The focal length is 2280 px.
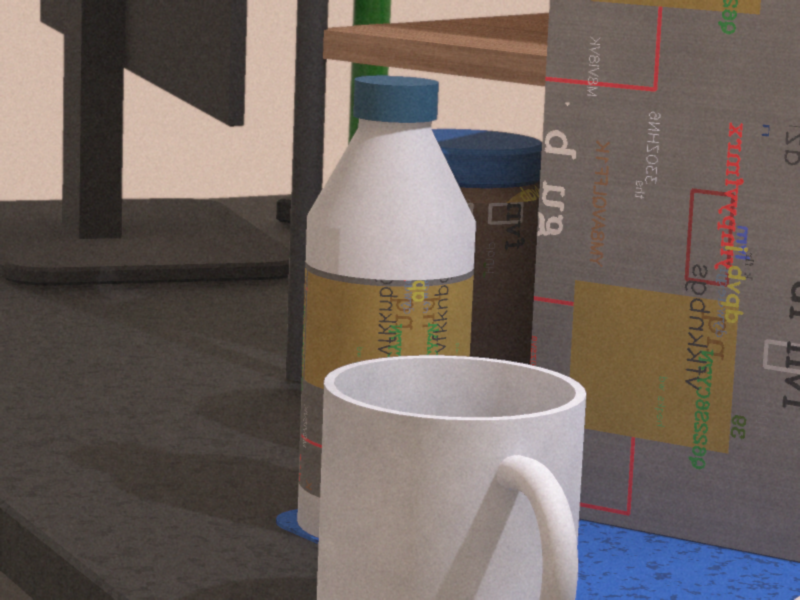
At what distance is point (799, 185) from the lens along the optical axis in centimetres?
79.1

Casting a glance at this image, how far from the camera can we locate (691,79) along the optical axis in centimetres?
80.4

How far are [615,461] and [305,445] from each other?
0.379 ft

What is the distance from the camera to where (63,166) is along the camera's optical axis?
4.470 feet

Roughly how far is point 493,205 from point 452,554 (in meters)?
0.230

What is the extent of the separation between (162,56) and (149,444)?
1.124ft

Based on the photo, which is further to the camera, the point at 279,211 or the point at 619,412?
the point at 279,211

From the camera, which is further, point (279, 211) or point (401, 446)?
point (279, 211)

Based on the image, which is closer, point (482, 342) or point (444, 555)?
point (444, 555)

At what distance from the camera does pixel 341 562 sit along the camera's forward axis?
0.688 m

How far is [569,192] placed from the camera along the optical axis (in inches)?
32.85

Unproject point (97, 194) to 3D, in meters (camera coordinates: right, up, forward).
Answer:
(-0.175, 0.061, 1.320)

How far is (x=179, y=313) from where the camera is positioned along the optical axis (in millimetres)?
1184

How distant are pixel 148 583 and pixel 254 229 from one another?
2.036ft

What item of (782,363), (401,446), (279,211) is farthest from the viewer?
(279,211)

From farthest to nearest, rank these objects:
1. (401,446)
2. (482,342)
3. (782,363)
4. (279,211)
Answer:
(279,211)
(482,342)
(782,363)
(401,446)

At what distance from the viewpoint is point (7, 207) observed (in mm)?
1416

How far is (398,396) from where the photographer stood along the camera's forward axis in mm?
736

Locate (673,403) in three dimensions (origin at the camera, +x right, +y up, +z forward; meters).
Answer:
(0.099, -0.038, 0.828)

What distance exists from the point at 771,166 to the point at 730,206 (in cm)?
2.1

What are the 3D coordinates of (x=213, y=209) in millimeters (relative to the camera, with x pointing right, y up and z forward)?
(-117, 57, 1438)

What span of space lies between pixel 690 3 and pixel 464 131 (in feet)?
0.477

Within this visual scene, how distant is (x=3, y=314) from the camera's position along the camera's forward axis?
1.165 metres
